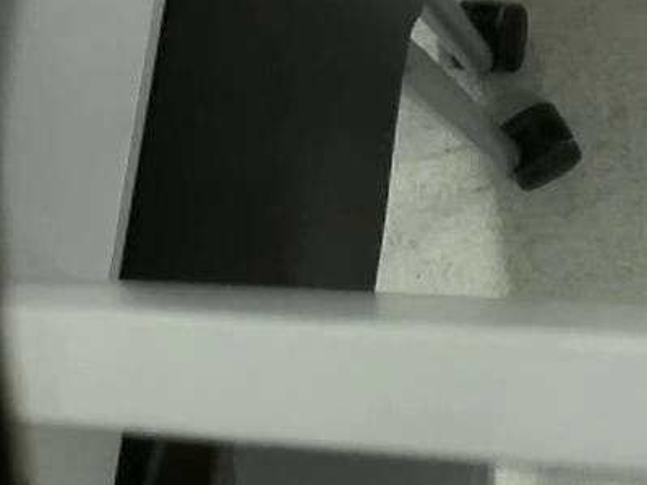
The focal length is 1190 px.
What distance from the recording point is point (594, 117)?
0.88 m

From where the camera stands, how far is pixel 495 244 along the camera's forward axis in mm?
895

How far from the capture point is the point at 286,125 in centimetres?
42.9

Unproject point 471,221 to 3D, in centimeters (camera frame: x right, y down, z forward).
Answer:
(11.2, -1.6, 90.3)

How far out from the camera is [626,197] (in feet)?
2.85

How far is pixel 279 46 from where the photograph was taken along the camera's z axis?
43.5 centimetres

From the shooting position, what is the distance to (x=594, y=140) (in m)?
0.88

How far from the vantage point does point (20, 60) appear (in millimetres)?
343

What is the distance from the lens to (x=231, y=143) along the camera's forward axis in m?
0.42

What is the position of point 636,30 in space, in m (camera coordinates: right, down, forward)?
(0.230, -0.155, 0.875)

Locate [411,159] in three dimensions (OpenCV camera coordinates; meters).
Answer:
(0.068, -0.063, 0.920)

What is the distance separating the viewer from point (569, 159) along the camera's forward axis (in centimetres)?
86.2
